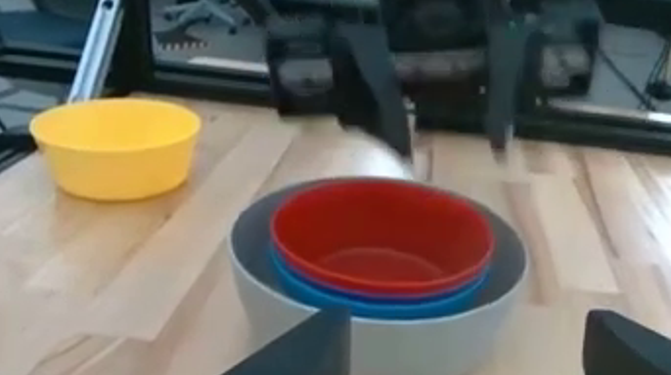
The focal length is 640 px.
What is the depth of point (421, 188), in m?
0.37
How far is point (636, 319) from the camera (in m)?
0.41
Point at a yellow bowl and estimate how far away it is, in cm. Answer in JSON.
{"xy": [128, 153], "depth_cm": 44.2}
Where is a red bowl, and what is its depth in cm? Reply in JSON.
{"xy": [380, 237], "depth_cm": 38.3}
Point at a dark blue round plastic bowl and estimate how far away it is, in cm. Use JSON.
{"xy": [390, 309], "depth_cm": 28.3}
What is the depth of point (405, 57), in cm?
35.0
